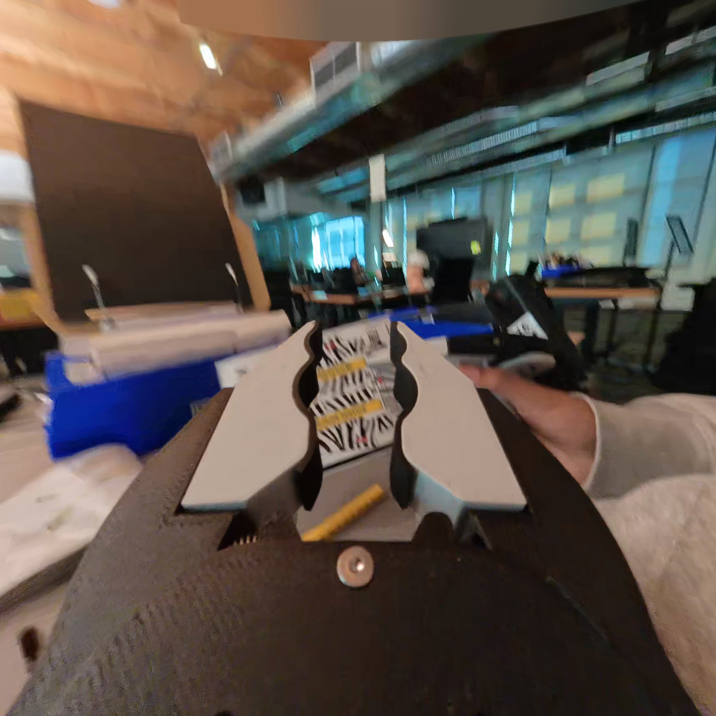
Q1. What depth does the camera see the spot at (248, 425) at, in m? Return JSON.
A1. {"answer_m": 0.08}

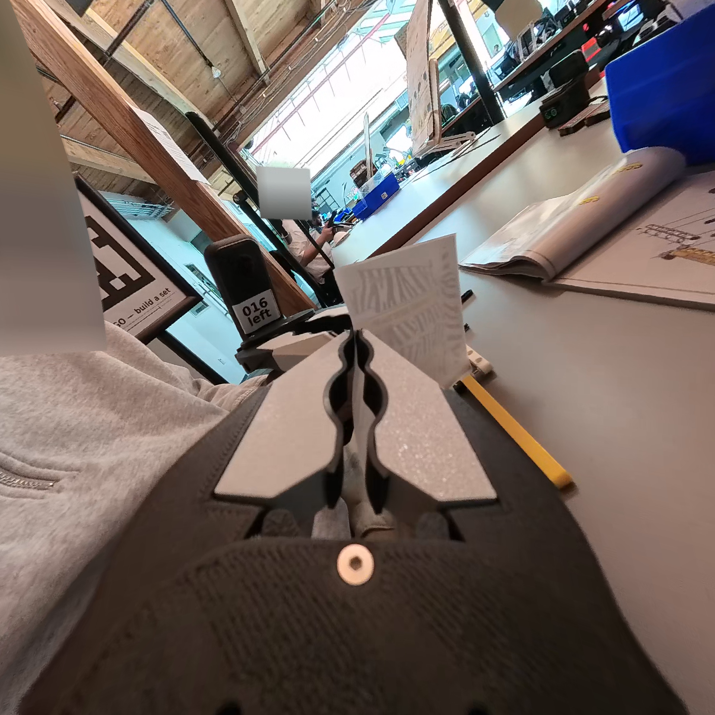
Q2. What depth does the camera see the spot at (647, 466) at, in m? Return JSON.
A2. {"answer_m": 0.13}

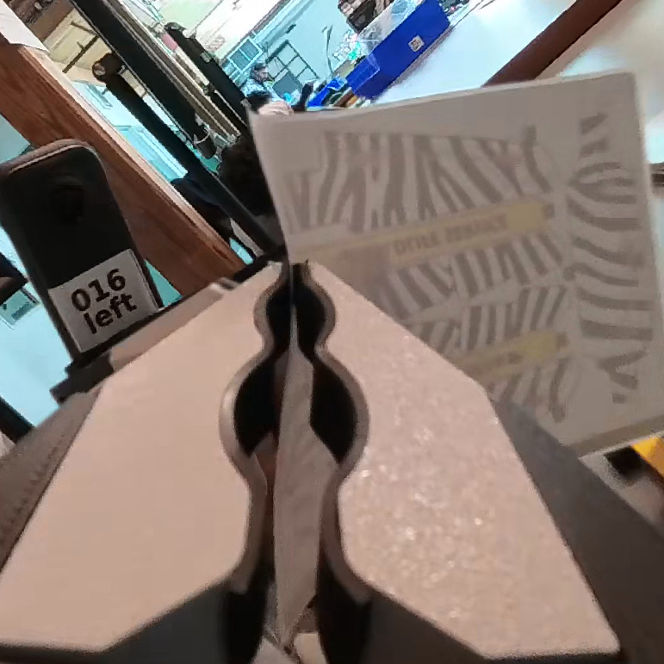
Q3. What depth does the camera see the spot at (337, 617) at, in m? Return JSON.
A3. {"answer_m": 0.07}

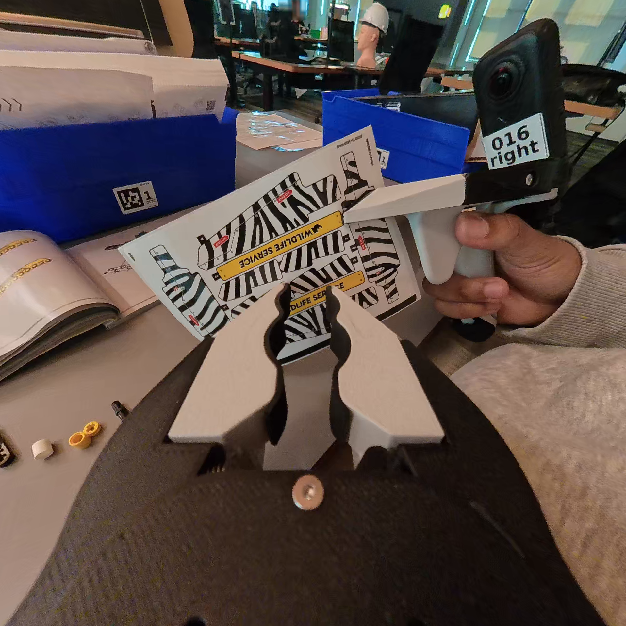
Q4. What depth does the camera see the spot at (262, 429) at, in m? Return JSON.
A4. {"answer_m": 0.07}

